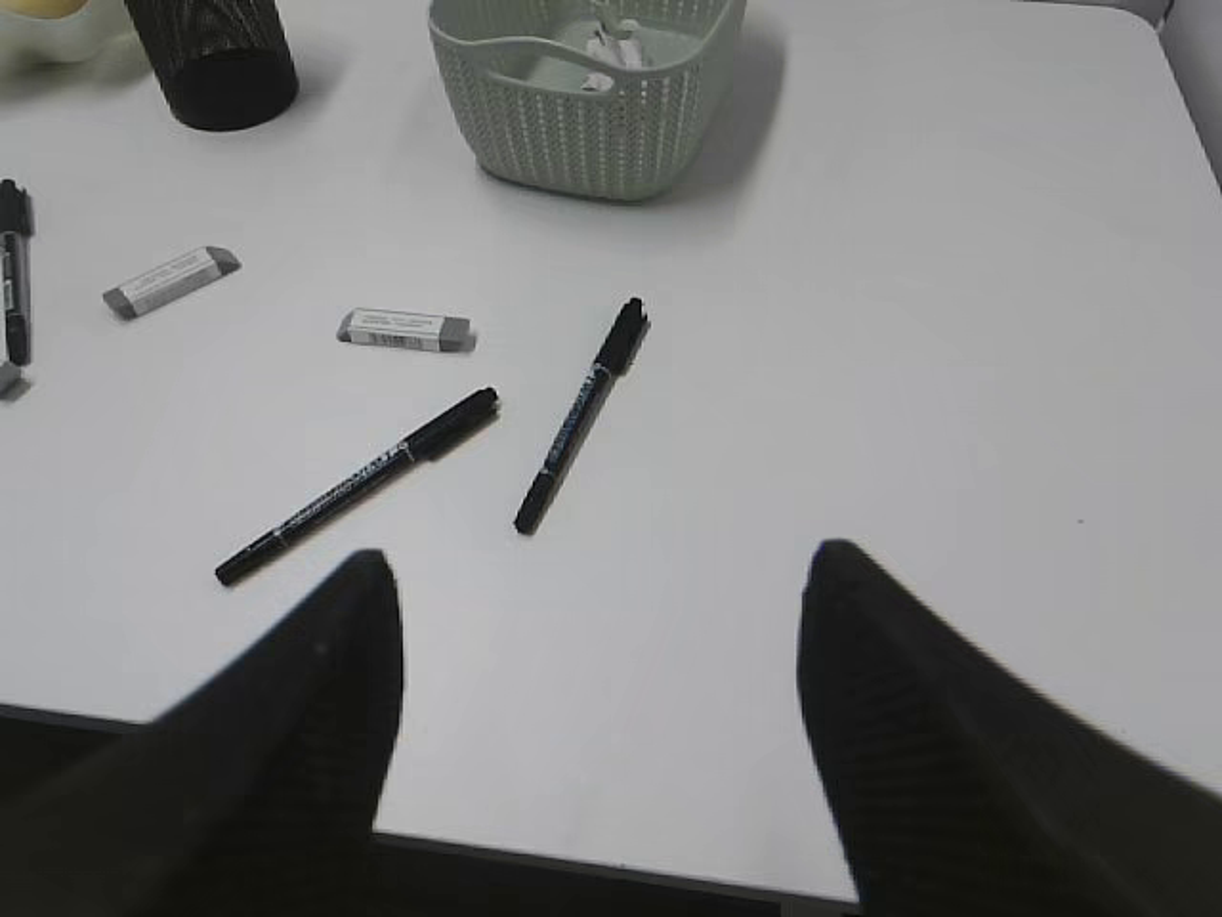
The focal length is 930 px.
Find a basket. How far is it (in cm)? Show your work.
Location: (583, 96)
Endpoints: (449, 101), (718, 101)
Size in pixels = 718 − 449 = 269 px
Real size ≈ 14.1 cm
Depth = focal length × real size ÷ size in pixels = 930 × 14.1 ÷ 269 = 48.7 cm
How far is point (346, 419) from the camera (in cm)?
42.7
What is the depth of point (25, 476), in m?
0.410
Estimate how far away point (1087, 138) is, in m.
0.545
